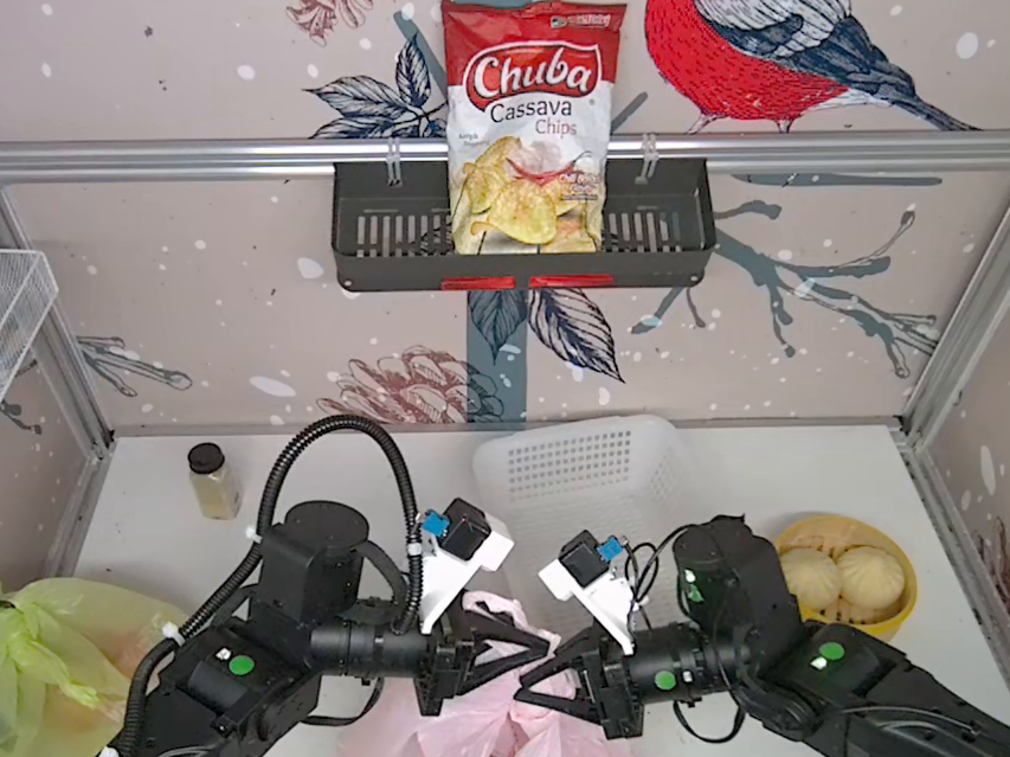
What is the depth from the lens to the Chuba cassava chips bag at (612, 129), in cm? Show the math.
Real span: about 23.9 cm
Opposite edges: (599, 252), (626, 6)
Span in pixels = sqrt((626 - 599)^2 + (252 - 6)^2) = 247 px
Focal length: about 860 px
Depth = focal length * real span / span in pixels = 860 * 23.9 / 247 = 83.2 cm
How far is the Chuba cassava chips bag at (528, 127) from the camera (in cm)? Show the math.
Real span: about 16.4 cm
Opposite edges: (448, 127), (609, 127)
Span in pixels = 609 - 448 = 161 px
Depth = focal length * real span / span in pixels = 860 * 16.4 / 161 = 87.6 cm
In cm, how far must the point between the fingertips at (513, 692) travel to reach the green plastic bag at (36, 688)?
46.2
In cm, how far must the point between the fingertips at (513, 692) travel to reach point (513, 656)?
4.6
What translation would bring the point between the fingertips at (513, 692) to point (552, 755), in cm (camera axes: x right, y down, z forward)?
2.9, 4.4, -2.6
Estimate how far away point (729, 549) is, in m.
0.59
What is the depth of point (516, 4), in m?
0.87
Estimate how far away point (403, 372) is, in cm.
122.0
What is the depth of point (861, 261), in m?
1.11
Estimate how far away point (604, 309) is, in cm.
116.7
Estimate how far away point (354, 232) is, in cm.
95.6
